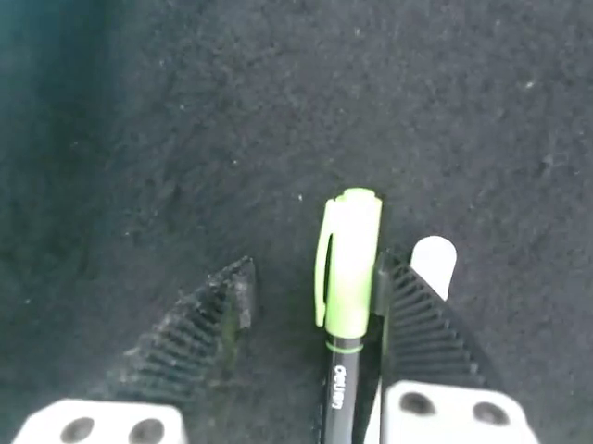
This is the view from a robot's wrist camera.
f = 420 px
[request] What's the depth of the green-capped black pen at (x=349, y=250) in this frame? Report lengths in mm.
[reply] Somewhere near 116mm.
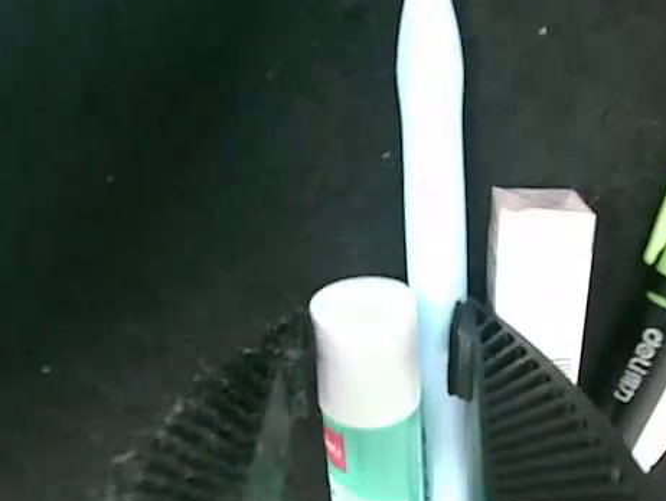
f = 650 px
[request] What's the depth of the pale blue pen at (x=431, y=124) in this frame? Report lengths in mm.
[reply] Somewhere near 114mm.
